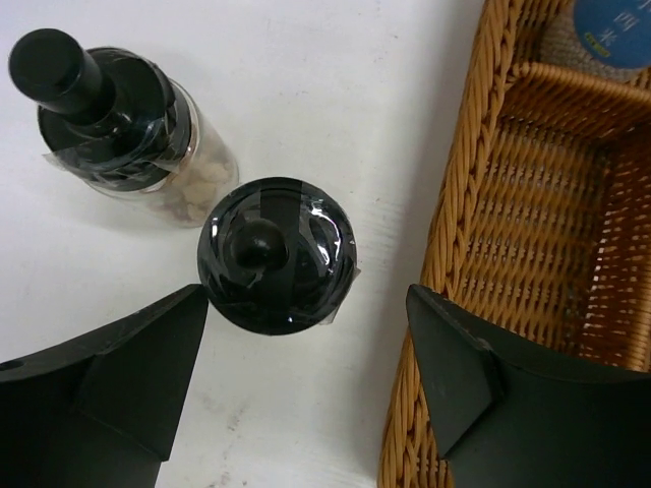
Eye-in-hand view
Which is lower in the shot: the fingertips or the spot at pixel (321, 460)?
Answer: The spot at pixel (321, 460) is lower in the shot.
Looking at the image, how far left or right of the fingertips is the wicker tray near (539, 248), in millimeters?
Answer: 142 millimeters right to line up with the wicker tray near (539, 248).
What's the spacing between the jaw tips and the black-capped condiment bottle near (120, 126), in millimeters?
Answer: 97 millimeters in a straight line.
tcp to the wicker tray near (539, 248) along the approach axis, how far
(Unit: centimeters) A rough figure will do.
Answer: Roughly 7 centimeters ahead of the tips.
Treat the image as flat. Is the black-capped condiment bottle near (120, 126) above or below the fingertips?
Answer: In the image, the black-capped condiment bottle near (120, 126) is above the fingertips.
